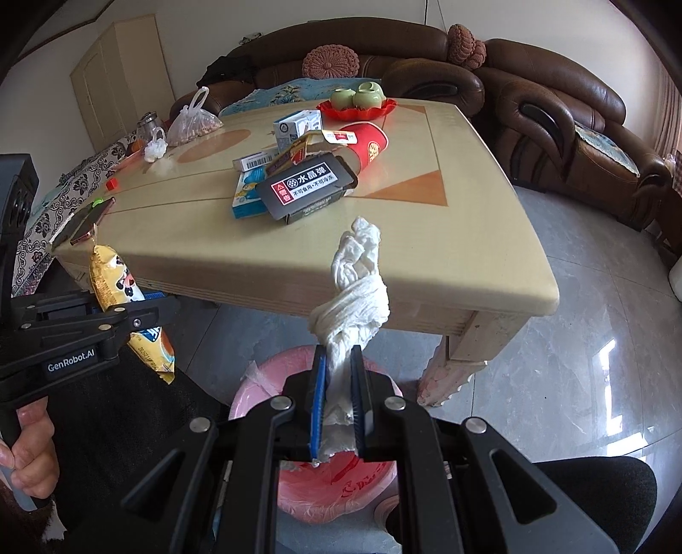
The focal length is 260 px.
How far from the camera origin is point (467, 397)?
55.3 cm

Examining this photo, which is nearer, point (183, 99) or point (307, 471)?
point (307, 471)

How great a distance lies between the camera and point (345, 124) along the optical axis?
50.0 cm

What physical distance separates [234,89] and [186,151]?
1224 millimetres

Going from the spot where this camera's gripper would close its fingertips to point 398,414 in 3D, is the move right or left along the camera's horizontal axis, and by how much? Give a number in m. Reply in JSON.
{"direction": "right", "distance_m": 0.017}

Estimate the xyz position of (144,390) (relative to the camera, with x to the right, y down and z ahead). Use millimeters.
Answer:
(-226, 121, 227)

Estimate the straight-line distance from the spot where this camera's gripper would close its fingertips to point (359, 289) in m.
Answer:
0.037

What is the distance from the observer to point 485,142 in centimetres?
109.1

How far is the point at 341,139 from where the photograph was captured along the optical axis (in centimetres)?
24.6

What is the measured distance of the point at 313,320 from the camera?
0.419ft

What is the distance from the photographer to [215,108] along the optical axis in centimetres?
119.9

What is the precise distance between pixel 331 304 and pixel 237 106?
1.592m

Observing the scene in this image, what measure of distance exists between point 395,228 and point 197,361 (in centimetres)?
71.4

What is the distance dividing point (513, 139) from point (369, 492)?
1466mm

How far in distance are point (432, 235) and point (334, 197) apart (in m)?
0.115

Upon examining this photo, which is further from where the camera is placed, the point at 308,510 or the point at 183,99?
the point at 183,99

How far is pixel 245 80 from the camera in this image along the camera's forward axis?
4.459 ft

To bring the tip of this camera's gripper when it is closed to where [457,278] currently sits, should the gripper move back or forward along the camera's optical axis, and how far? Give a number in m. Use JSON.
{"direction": "forward", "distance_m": 0.083}

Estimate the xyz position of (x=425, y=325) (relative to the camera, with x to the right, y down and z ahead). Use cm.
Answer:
(10.2, 4.4, 29.2)

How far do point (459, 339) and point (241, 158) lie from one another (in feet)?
1.275

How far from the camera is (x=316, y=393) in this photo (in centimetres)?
8.3

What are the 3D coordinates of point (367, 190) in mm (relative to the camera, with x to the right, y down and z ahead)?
(37, -120, 307)

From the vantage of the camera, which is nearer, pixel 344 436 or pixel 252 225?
pixel 344 436

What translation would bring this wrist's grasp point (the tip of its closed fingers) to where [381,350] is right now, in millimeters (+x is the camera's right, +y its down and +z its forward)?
(114, 130, 539)

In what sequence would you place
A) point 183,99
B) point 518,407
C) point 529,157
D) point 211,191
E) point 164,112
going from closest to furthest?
point 211,191, point 518,407, point 529,157, point 183,99, point 164,112

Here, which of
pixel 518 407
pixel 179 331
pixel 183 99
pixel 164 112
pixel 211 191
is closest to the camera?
pixel 211 191

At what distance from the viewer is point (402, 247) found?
0.788 ft
